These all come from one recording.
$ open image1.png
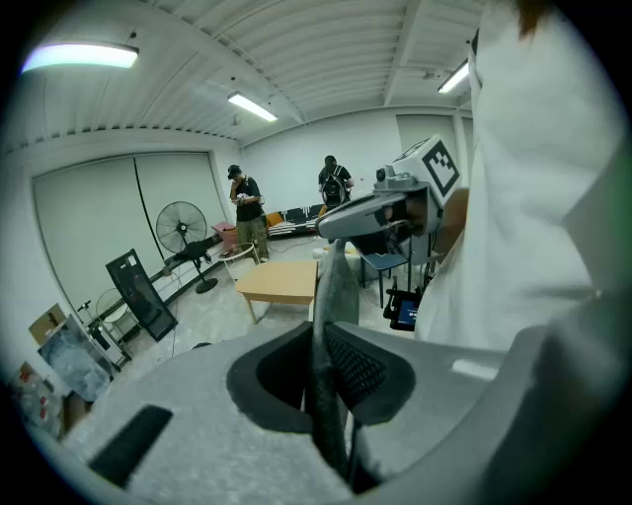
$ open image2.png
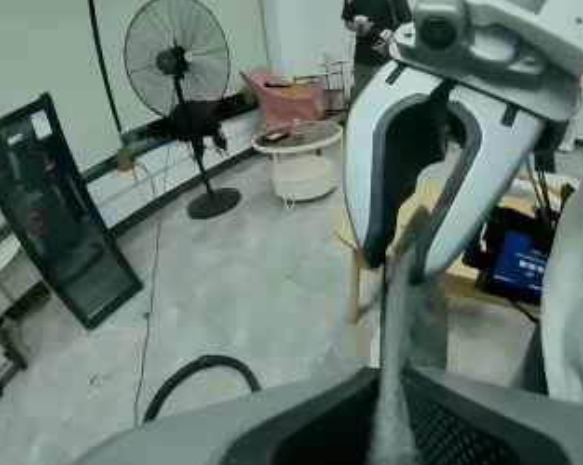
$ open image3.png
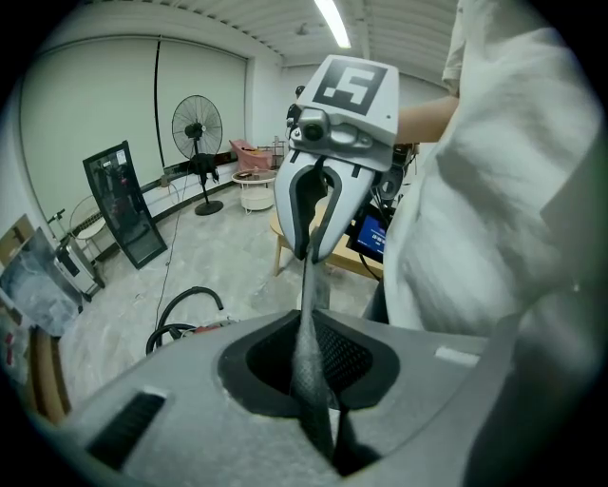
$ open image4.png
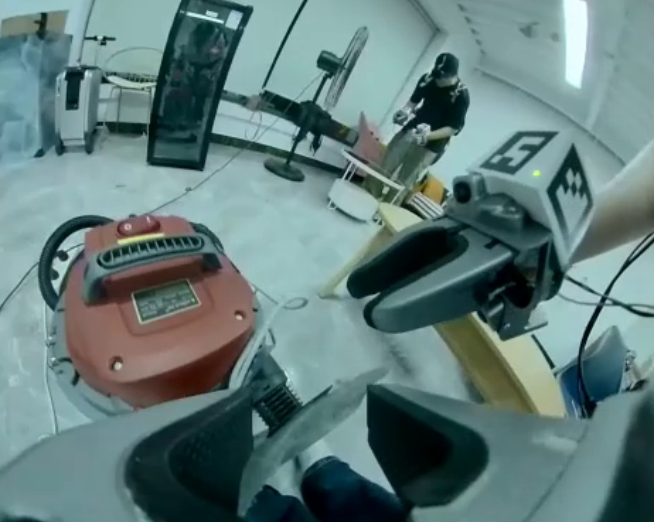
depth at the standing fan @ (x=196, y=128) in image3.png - 3.8 feet
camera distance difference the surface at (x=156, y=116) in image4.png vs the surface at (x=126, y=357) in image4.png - 2.6 feet
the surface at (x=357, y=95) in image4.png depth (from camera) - 8.2 feet
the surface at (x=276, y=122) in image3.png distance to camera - 9.3 feet
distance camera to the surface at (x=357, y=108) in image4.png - 8.6 feet
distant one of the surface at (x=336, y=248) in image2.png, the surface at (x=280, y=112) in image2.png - The surface at (x=280, y=112) in image2.png
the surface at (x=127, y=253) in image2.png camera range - 6.5 feet
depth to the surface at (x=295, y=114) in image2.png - 8.3 feet
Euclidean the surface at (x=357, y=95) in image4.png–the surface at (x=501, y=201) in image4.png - 10.5 feet
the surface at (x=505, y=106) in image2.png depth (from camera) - 0.3 feet
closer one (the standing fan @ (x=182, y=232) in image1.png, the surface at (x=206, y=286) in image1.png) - The standing fan @ (x=182, y=232) in image1.png
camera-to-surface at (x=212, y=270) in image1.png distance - 9.2 feet
